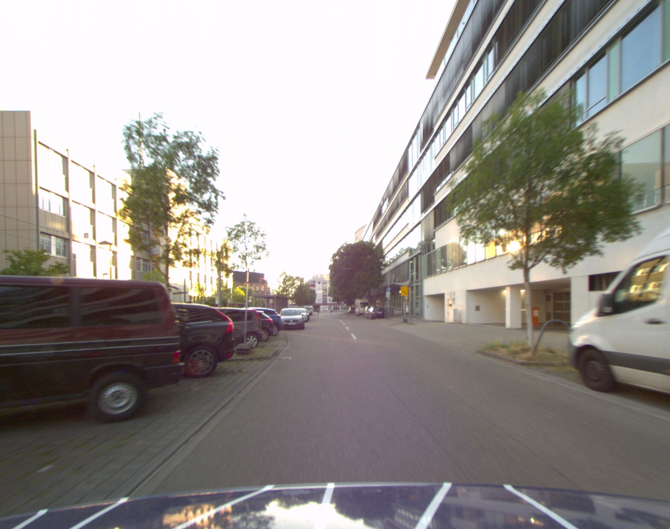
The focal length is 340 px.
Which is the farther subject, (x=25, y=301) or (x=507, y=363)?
(x=507, y=363)

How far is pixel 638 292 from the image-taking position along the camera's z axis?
188 inches

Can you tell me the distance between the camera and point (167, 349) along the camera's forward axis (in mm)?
4790

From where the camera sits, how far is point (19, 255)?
3175cm

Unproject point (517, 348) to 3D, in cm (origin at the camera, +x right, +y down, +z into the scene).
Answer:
(541, 250, 1001)

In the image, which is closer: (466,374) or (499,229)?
(466,374)

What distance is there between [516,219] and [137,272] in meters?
56.6

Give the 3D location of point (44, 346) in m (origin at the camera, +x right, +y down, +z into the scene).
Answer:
(-3.52, 1.00, 4.05)

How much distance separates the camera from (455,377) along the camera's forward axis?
7.38 metres

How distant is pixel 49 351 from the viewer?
406 centimetres

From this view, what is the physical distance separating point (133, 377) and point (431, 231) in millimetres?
30243

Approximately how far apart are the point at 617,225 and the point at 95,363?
10.4 meters

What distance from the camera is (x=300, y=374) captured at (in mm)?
8455

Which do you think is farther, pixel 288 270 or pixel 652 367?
pixel 288 270

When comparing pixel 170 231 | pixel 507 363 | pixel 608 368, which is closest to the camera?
pixel 608 368

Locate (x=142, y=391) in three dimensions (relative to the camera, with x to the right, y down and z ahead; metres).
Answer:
(-2.79, 1.83, 4.75)

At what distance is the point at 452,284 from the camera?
26793 millimetres

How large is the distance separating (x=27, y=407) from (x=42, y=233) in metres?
42.4

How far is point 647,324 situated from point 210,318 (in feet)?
25.5

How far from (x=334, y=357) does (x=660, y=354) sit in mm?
8177

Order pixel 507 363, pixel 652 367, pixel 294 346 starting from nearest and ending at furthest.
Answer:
pixel 652 367, pixel 507 363, pixel 294 346

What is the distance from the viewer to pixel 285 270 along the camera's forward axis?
48.5 meters

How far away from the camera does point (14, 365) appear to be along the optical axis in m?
3.86
